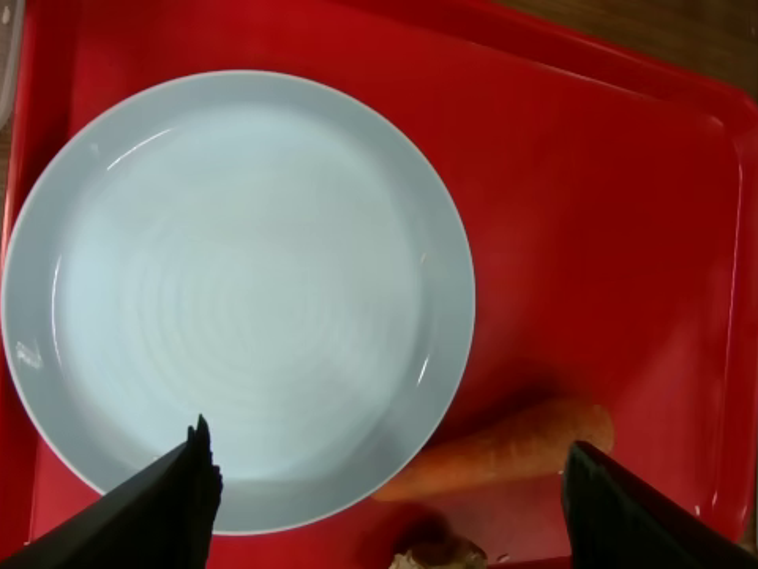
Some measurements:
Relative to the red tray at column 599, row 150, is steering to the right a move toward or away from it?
toward
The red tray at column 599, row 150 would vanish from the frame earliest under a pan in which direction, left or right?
left
